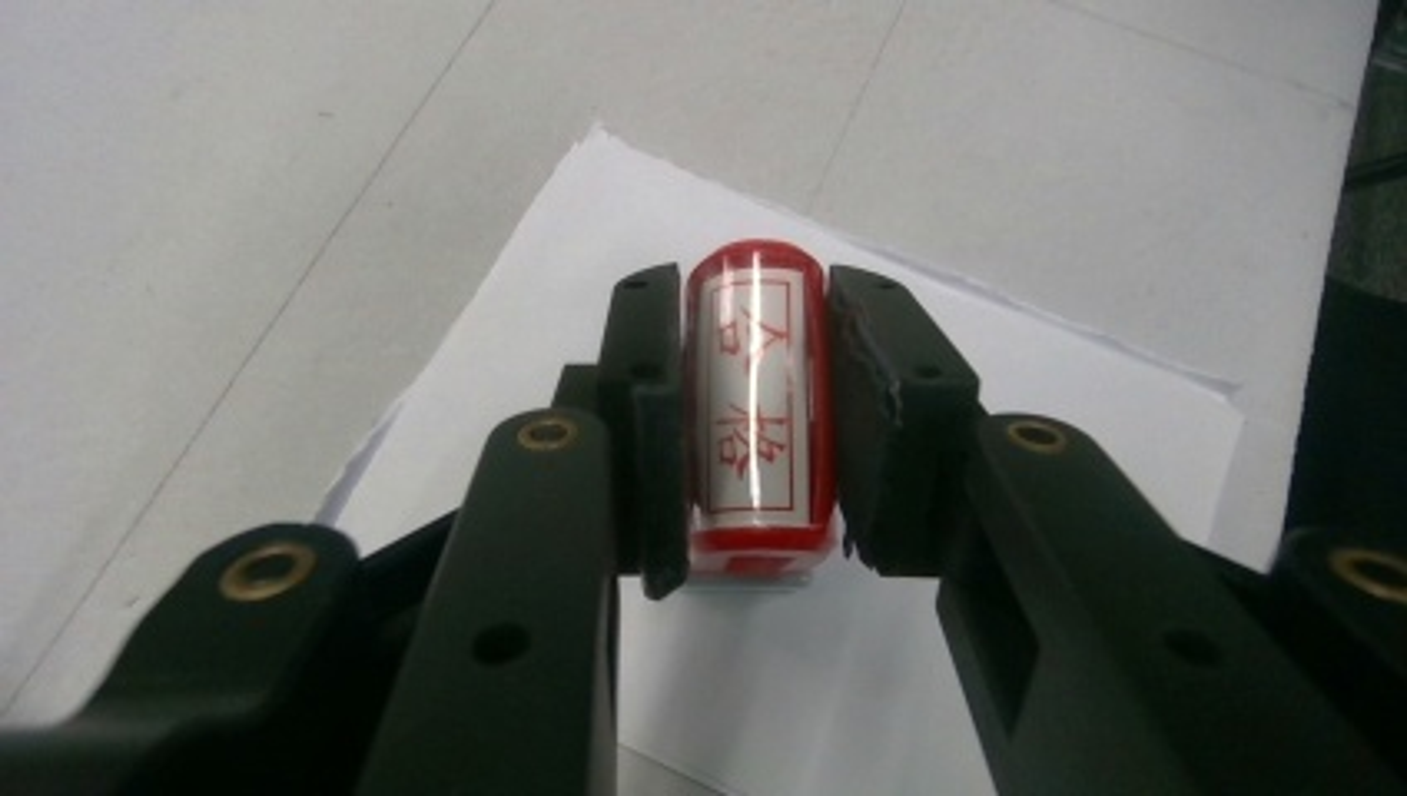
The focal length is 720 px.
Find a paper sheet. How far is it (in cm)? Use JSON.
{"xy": [1066, 399], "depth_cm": 14.3}
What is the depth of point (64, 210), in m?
0.15
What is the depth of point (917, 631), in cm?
12.9
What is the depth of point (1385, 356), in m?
0.27
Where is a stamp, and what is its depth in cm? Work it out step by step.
Position in the image: (758, 406)
Opposite edges: (754, 240), (764, 578)
Span in the image = √((764 − 754)² + (578 − 240)²) = 338 px
Physical span ≈ 5.1 cm
Depth = focal length × physical span ÷ span in the image = 720 × 5.1 ÷ 338 = 10.9 cm
